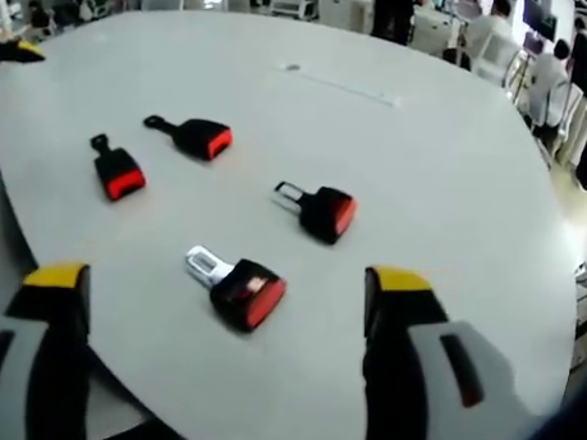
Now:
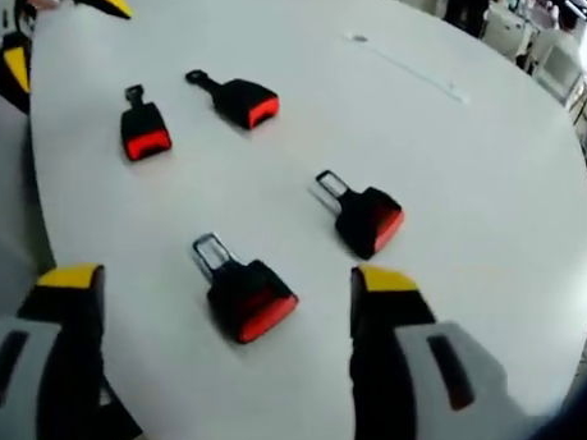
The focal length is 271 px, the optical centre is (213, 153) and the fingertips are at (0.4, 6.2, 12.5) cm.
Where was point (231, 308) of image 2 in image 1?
[231, 303]
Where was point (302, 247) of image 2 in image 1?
[276, 244]
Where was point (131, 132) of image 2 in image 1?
[107, 175]
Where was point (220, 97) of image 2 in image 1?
[179, 137]
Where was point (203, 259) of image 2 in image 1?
[196, 268]
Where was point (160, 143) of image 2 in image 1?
[136, 182]
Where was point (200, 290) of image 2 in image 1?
[199, 294]
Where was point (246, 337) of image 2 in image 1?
[250, 324]
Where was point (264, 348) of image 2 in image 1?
[265, 331]
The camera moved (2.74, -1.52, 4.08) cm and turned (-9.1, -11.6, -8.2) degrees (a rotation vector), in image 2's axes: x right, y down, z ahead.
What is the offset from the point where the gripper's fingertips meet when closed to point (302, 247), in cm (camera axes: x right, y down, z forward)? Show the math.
Same point in image 1: (276, 244)
Lens distortion: small
With the camera's turn undone = (276, 244) rotated by (9.1, 11.6, 8.2) degrees = (322, 214)
Disparity in y = 214 - 247 = -33 px
Pixels from centre = 214 - 153 = 61 px
Depth = (focal length · move down - pixels from centre · move ahead) / disparity = (271 · (-1.52) - 61 · 4.08) / (-33) = (-411.92 - 248.88) / (-33) = -660.8 / (-33) = 20.0 cm
Right of the camera ≈ 7.1 cm
Down from the camera ≈ 7.5 cm
From the fingertips = (right, down, depth) - fingertips = (7.1, 7.5, 20.0) - (0.4, 6.2, 12.5) = (6.7, 1.3, 7.5) cm
Would closing now pinch that exact spot? no
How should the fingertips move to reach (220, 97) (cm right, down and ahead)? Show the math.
Same point in image 1: (179, 137)
Lens distortion: small
With the camera's turn undone = (179, 137) rotated by (9.1, 11.6, 8.2) degrees = (240, 92)
Disparity in x = 240 - 220 = 20 px
Pixels from centre = 240 - 213 = 27 px
Depth = (focal length · move right - pixels from centre · move ahead) / disparity = (271 · 2.74 - 27 · 4.08) / 20 = (742.54 - 110.16) / 20 = 632.38 / 20 = 31.6 cm
Right of the camera = (x - centre x) · depth / focal length = (220 - 213) · 31.6 / 271 = 0.8 cm
Down from the camera = (y - centre y) · depth / focal length = (97 - 153) · 31.6 / 271 = -6.5 cm
From the fingertips = (right, down, depth) - fingertips = (0.8, -6.5, 31.6) - (0.4, 6.2, 12.5) = (0.4, -12.7, 19.1) cm
Would closing now pinch that exact spot? no
